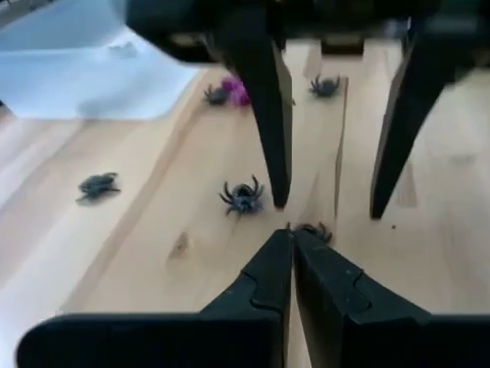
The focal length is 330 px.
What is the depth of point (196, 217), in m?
0.20
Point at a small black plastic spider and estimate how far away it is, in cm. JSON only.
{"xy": [242, 199], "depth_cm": 20.0}
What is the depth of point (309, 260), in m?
0.08
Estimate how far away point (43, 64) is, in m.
0.26
